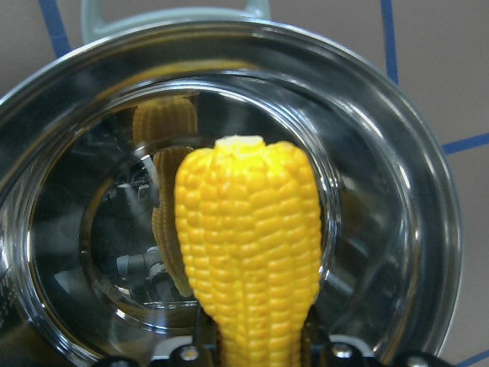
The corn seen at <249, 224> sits 60 millimeters from the gripper's fingertips.
